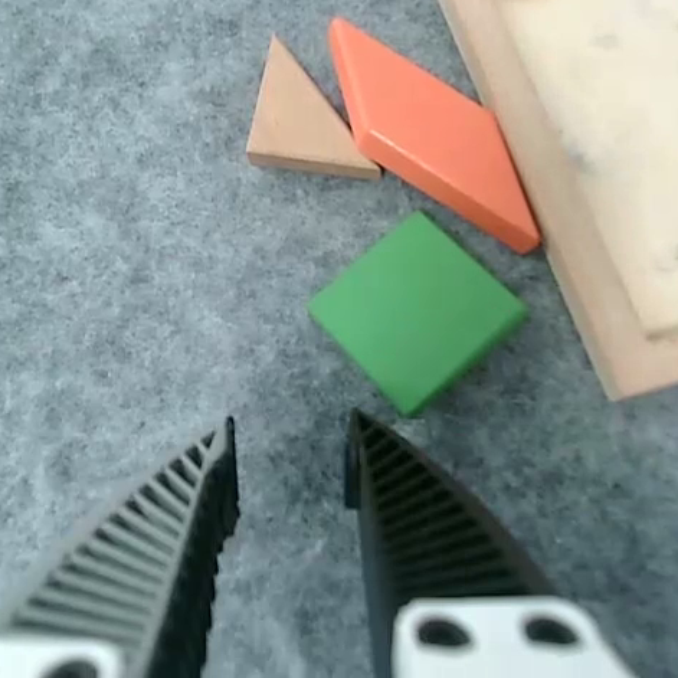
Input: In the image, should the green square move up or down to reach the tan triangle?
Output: Up.
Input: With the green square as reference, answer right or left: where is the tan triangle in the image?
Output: Left.
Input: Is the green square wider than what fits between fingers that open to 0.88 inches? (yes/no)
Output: Yes.
